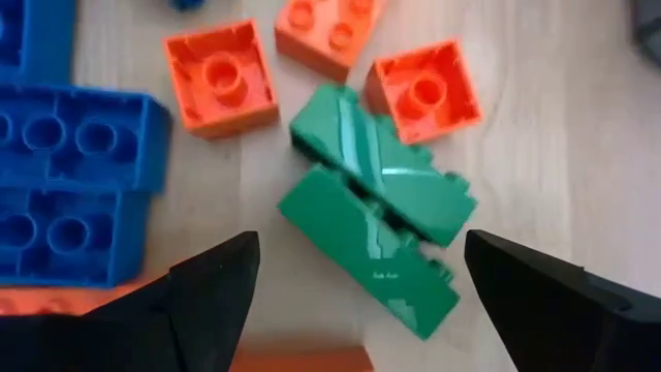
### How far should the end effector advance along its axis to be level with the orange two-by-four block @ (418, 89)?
1.2 in.

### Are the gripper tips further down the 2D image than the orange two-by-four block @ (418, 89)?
Yes.

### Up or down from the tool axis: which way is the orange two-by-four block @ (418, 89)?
Up.

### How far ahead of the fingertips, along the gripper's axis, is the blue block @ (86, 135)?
0.4 in.

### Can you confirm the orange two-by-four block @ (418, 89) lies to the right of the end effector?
Yes.

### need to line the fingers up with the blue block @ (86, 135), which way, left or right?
Left.

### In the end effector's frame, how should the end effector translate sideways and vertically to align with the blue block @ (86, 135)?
Left 3.6 in, up 1.3 in.

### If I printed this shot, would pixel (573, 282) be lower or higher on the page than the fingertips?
Lower.

